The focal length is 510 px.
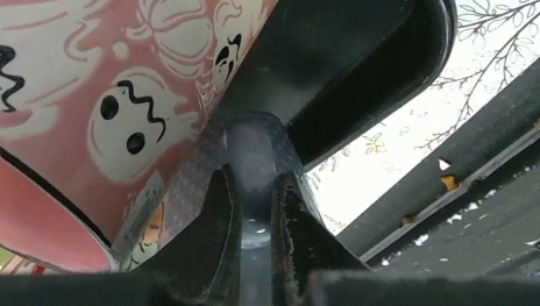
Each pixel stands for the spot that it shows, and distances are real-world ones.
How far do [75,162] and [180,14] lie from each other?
0.042 m

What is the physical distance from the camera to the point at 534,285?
1.34 inches

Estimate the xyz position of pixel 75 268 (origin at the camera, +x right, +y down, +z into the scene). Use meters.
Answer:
(-0.055, 0.032, 0.142)

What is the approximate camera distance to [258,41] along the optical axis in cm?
20.8

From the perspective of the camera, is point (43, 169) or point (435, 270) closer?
point (43, 169)

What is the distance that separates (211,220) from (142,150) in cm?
2.1

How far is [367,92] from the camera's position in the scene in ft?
0.628

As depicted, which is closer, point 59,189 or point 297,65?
point 59,189

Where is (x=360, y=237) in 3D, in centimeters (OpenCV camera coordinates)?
(5.9, 5.5, 33.5)

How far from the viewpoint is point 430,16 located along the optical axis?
144mm

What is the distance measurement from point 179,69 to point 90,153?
3.0 centimetres

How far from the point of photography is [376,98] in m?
0.185

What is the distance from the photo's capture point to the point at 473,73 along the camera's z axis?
18.5 centimetres

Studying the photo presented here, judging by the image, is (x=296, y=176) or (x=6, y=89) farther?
(x=296, y=176)

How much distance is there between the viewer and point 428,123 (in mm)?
216

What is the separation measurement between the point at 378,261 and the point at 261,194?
0.234 metres

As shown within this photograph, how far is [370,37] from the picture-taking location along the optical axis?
188mm

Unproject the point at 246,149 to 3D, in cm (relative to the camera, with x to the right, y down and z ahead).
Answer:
(-0.7, -0.1, 14.6)

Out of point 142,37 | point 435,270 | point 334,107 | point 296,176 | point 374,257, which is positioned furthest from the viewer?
point 374,257

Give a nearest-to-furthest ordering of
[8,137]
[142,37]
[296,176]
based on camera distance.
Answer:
[8,137], [142,37], [296,176]

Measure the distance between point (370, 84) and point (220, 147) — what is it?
70 mm

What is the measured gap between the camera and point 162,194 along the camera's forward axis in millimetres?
122

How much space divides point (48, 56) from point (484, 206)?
21.6 centimetres
